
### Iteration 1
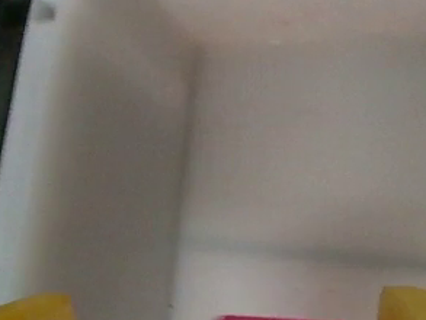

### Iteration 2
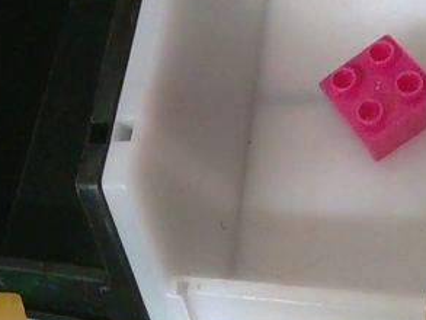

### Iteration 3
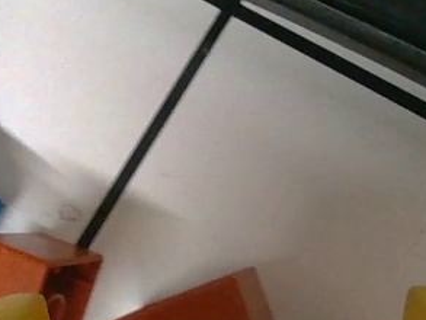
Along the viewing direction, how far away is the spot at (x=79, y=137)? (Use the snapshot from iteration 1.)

13.2 centimeters.

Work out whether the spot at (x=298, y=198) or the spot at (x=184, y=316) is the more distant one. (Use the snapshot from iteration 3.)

The spot at (x=298, y=198).

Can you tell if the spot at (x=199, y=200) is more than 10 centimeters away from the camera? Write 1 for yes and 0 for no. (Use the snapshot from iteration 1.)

1

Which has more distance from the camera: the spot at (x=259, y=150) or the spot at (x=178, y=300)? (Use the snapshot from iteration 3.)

The spot at (x=259, y=150).

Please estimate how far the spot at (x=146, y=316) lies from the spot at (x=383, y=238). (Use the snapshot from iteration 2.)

8.5 centimeters.

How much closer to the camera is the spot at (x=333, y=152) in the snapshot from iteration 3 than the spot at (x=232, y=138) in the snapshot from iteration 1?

4.6 centimeters.

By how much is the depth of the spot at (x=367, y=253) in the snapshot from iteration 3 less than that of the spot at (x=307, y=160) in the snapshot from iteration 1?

4.0 centimeters.

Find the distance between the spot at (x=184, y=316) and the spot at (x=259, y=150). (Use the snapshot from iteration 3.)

4.9 centimeters.

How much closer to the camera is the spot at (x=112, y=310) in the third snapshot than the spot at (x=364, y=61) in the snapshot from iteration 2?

5.4 centimeters.

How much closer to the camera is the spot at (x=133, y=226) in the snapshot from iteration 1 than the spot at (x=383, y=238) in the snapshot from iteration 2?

4.6 centimeters.

